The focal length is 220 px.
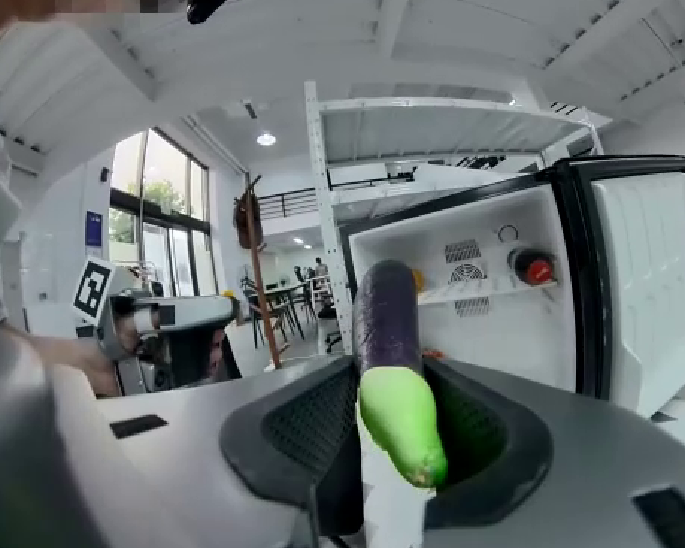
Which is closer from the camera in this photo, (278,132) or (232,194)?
(278,132)

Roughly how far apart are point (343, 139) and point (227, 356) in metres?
1.201

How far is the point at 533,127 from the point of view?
3.098 feet

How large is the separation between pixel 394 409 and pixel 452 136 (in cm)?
153.1

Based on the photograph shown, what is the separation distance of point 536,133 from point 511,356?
63.44 inches

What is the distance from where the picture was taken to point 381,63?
4.257ft

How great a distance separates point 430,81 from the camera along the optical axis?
4.455 ft

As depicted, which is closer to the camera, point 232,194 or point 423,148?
point 423,148

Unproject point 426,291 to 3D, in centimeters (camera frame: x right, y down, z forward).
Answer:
(19.8, 4.6, 51.5)

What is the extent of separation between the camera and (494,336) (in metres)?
0.477

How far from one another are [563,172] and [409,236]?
0.408 metres

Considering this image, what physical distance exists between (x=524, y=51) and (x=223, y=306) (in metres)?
2.842

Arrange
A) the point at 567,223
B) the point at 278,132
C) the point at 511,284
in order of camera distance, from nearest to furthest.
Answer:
the point at 567,223 < the point at 511,284 < the point at 278,132

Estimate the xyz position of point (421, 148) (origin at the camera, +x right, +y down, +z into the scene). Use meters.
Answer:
(0.503, -0.831, 1.282)

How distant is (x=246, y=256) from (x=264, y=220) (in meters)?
1.160

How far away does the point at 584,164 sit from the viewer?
0.543ft

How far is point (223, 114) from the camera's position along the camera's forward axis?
3875mm

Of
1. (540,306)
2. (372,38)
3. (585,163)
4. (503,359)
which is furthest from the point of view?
(372,38)

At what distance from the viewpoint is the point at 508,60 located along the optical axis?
120.0 centimetres

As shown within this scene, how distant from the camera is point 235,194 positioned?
6.660 meters

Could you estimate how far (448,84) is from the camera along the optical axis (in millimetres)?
1371

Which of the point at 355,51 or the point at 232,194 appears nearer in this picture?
the point at 355,51

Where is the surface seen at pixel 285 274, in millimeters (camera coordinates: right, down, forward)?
(-1586, 13, 6390)
